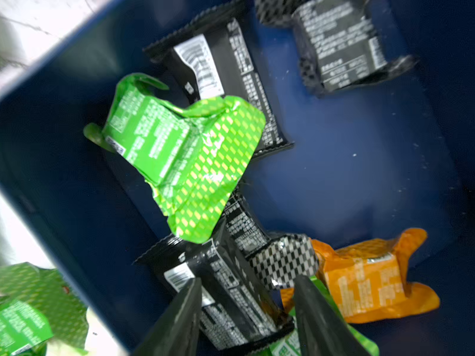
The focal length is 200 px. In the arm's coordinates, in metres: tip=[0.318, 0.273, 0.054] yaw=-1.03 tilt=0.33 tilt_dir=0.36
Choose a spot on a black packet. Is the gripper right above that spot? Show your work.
Black packet: at (234, 305)
Where the gripper would land: (246, 281)
Offset right in the image: about -0.006 m
Offset up in the image: about -0.013 m
Image right, in the arm's axes = (cos(yaw), sin(yaw)) = (cos(-1.03), sin(-1.03)) = (0.515, -0.857)
Image up, in the arm's axes = (-sin(yaw), cos(yaw)) = (0.857, 0.515)
Move = offset right * image right + offset up * image up = -0.006 * (0.515, -0.857) + (-0.013) * (0.857, 0.515) = (-0.014, -0.002) m
Target = tip + move = (0.318, 0.273) + (-0.014, -0.002) = (0.304, 0.271) m
Distance to move = sqrt((-0.014)^2 + (-0.002)^2) = 0.014 m
Lined up (within 0.02 m)? 0.014 < 0.02, so yes
